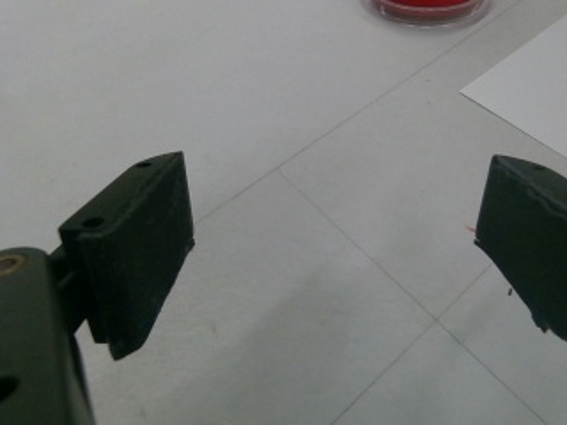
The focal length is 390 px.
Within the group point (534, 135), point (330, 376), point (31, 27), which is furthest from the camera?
point (31, 27)

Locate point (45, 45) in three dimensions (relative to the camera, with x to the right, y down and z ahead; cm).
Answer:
(-15.0, -10.6, 25.3)

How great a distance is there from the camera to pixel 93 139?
0.201 meters

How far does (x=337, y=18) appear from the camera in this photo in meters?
0.233

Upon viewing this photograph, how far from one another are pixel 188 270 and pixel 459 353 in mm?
103

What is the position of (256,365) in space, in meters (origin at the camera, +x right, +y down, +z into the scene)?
(-0.009, 0.052, 0.131)

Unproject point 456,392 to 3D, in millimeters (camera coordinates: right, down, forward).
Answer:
(55, 57, 118)

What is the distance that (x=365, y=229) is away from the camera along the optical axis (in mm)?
153

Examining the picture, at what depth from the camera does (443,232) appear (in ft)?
0.485

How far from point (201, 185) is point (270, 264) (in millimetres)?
52

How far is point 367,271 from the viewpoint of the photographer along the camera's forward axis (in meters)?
0.144

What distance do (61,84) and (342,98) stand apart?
162 mm

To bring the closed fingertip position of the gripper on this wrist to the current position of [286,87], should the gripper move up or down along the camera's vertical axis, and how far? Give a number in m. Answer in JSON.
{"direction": "up", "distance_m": 0.062}

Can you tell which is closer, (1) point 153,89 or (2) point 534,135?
(2) point 534,135

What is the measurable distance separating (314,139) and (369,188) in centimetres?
3.8

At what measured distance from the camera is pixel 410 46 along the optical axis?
0.211 m

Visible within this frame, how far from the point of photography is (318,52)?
8.59 inches

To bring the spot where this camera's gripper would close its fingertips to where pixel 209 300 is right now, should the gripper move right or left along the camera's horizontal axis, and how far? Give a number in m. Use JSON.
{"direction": "left", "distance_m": 0.040}

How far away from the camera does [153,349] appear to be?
13.9cm

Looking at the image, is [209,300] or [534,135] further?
[534,135]

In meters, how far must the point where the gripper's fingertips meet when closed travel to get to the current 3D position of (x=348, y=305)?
0.050

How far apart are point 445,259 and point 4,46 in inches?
11.53

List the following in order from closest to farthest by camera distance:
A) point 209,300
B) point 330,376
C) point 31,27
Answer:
point 330,376 < point 209,300 < point 31,27

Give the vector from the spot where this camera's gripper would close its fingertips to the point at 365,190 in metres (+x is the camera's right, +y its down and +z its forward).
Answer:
(0.023, -0.005, 0.056)

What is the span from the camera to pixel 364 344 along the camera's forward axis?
0.130 meters

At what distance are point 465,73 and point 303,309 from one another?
0.491 ft
